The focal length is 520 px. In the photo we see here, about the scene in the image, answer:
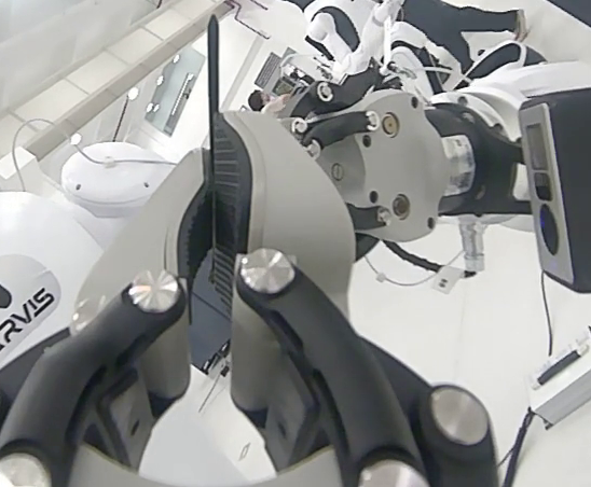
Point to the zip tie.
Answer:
(210,84)

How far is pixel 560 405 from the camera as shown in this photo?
155.1cm

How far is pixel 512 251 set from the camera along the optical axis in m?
2.337

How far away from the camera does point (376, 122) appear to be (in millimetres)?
245

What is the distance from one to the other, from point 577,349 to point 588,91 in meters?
1.547

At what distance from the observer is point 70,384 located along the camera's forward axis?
0.074 m

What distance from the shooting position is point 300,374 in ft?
0.278

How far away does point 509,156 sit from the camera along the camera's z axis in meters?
0.273

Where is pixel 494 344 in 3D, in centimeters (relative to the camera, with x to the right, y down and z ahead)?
(70.9, 33.3, 204.6)

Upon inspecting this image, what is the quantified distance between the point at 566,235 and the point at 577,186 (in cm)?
1.6

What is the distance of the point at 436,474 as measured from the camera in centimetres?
7.6

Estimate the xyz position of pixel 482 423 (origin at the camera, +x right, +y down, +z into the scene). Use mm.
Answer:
(26, 24, 80)

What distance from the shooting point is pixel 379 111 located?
24.7 centimetres

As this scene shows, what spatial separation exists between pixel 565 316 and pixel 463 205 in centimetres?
169.3

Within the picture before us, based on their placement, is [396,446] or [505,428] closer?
[396,446]
